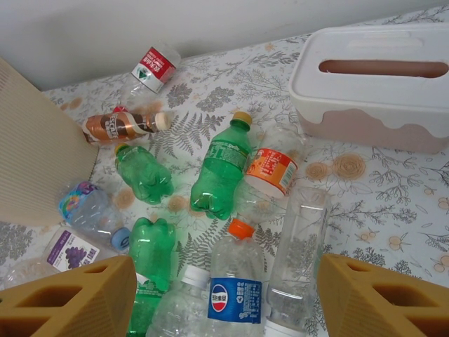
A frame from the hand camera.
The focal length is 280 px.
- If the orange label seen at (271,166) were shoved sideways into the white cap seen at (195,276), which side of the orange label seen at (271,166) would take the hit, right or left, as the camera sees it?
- Left
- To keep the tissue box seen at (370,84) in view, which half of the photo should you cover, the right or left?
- Left
